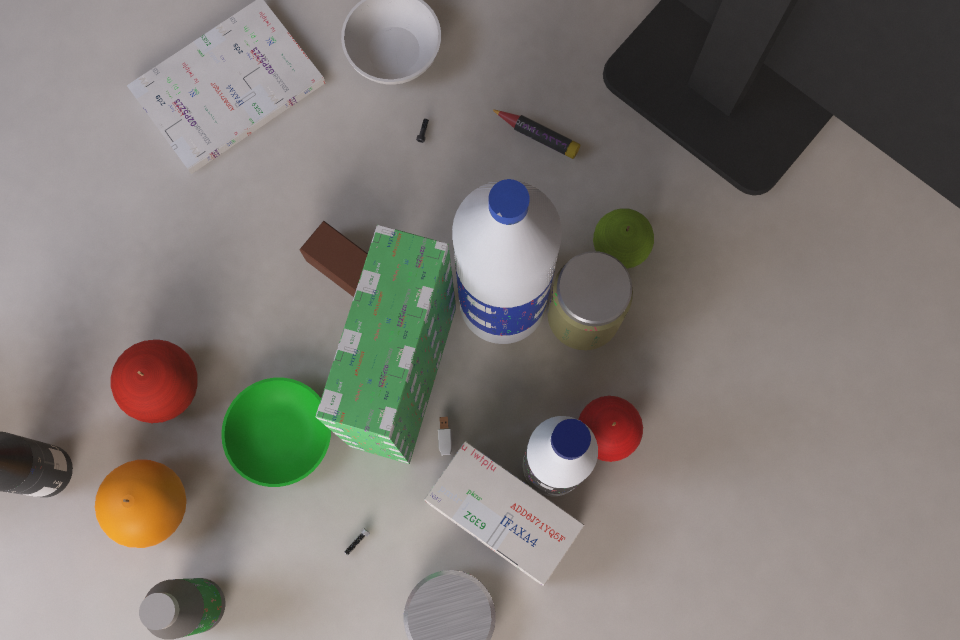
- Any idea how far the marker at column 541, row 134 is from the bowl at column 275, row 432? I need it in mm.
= 406
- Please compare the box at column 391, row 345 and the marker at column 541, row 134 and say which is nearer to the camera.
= box
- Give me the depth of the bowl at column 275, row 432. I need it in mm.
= 1043
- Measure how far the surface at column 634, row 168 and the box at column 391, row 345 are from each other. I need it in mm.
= 397
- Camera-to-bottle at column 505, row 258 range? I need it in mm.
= 817
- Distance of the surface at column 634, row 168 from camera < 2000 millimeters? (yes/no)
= Yes
